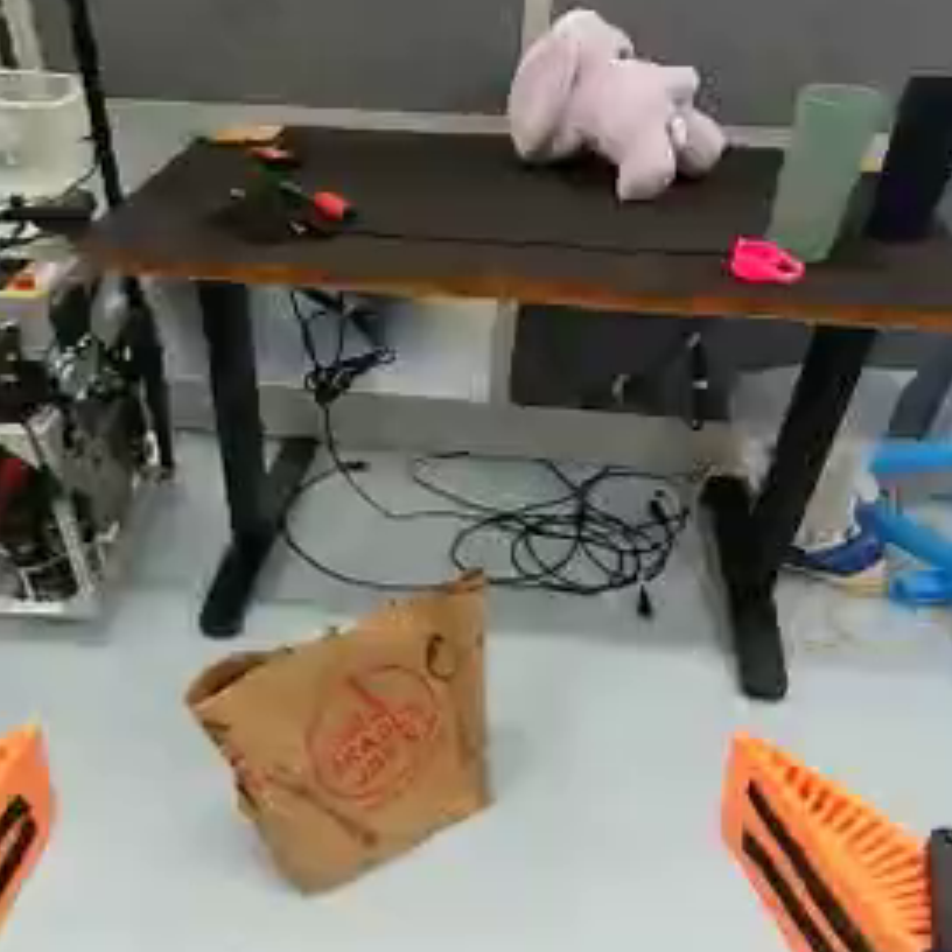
If the dark cup at (925, 162) were dragged vertically to the bottom of the photo, would the bottom-right quarter contain it? Answer in JSON.
Answer:
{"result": "yes"}
Turn this photo 90° to the right: does the plush toy end up below or above the green cup at (820, 176)? Answer in JSON.
Answer:
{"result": "above"}
Poking the dark cup at (925, 162) so it drifts toward the plush toy: left or right side, as the camera sees it? Answer in JSON.
Answer:
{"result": "right"}
